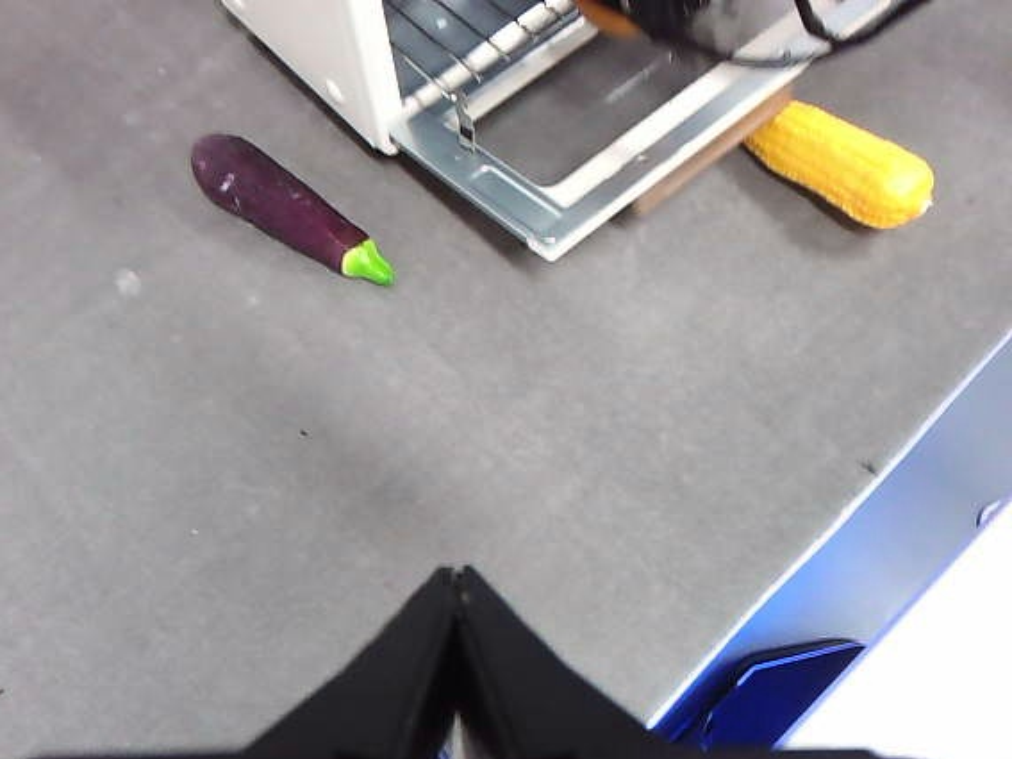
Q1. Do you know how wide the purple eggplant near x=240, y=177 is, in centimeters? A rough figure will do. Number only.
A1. 4

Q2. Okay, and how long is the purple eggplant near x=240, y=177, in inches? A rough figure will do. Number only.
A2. 6

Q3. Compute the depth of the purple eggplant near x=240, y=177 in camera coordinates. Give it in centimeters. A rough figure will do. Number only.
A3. 53

